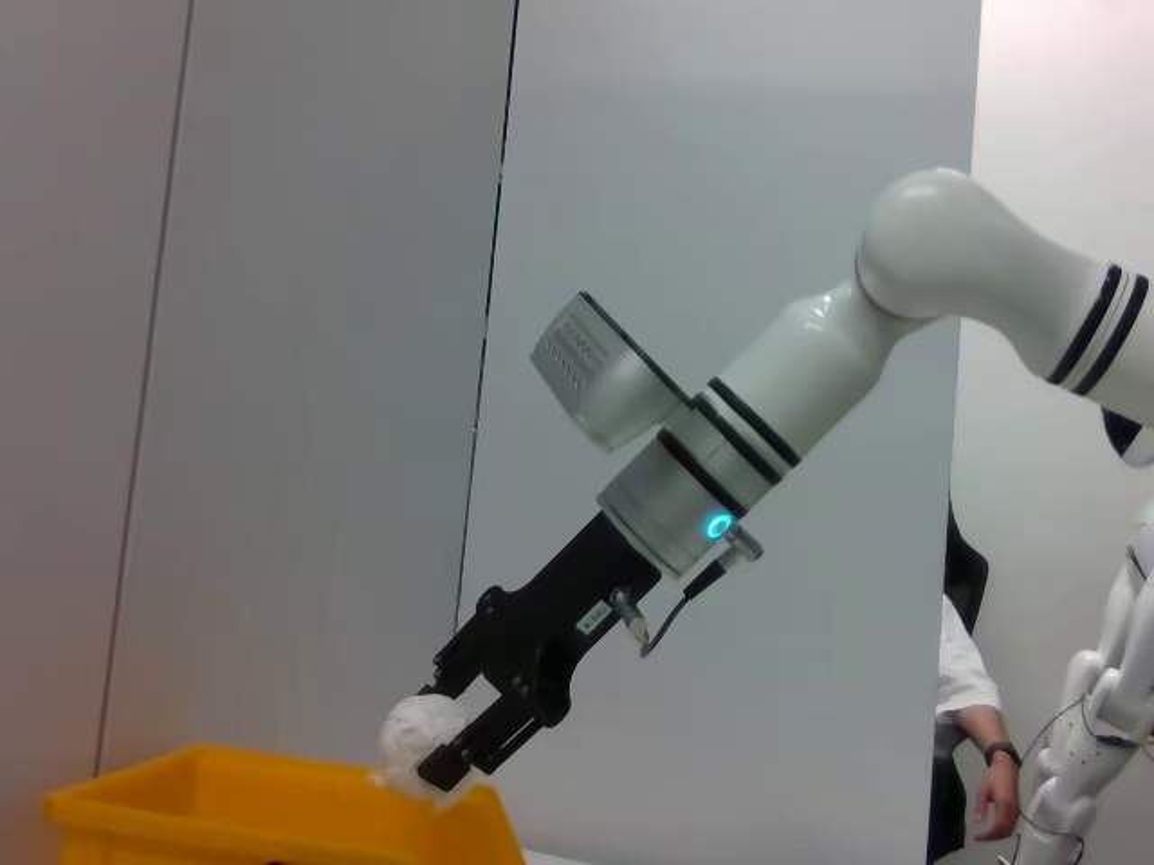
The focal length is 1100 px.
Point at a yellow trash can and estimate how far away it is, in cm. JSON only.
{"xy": [350, 819], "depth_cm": 62.2}
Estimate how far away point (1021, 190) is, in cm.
267.4
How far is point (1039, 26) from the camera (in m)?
2.68
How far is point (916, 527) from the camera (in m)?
0.86
